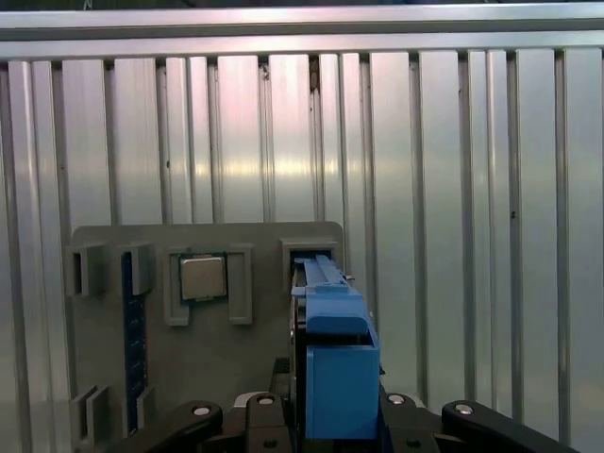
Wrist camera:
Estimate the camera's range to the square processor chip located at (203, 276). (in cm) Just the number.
27.9
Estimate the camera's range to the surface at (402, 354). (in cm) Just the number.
30.4
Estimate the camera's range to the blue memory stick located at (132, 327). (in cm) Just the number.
26.8
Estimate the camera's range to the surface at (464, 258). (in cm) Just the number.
30.5
